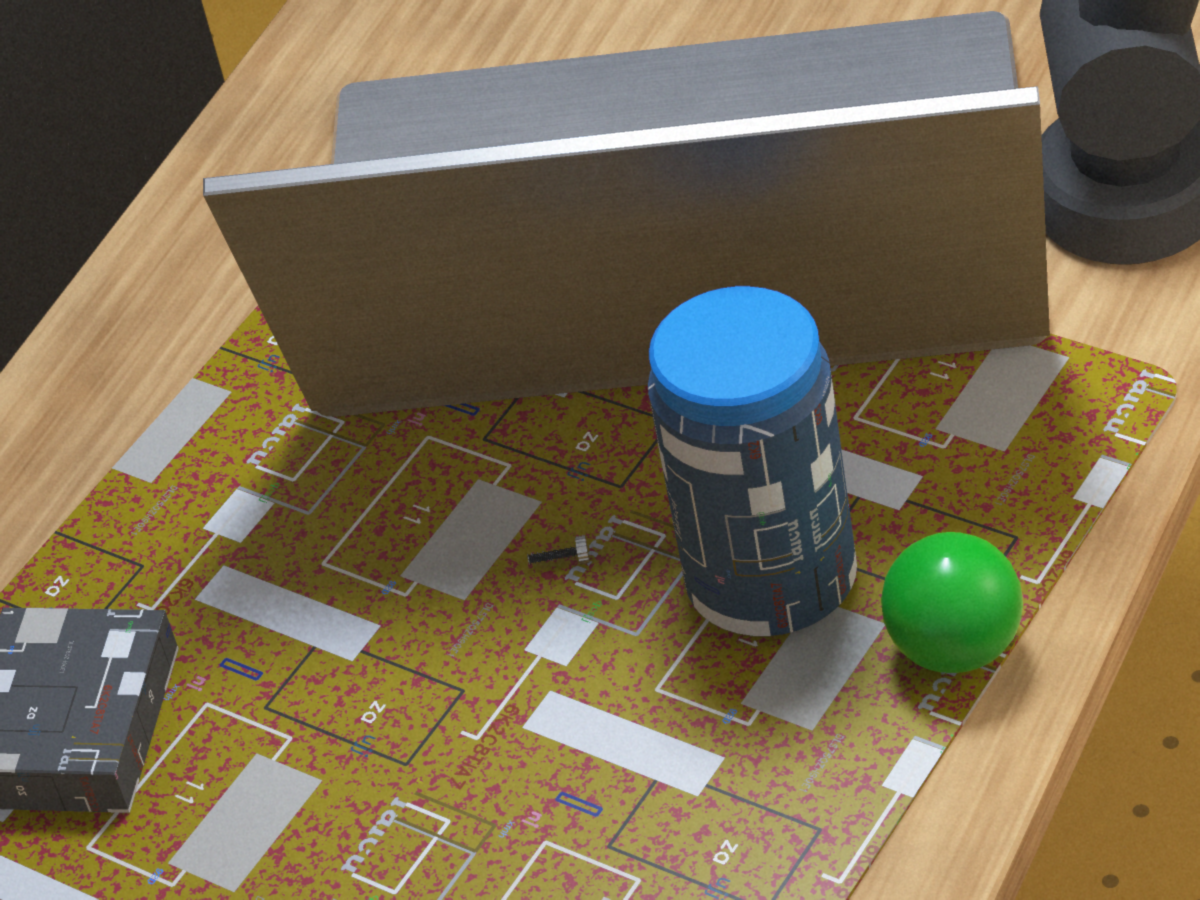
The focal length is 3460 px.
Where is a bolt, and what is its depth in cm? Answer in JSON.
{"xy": [564, 553], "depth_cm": 147.0}
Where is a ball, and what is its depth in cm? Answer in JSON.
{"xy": [952, 602], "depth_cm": 136.3}
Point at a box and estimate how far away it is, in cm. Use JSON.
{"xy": [79, 704], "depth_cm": 142.4}
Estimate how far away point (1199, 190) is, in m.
1.537
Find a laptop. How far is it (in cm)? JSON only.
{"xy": [651, 212], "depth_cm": 140.0}
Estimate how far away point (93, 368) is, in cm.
160.9
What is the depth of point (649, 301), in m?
1.471
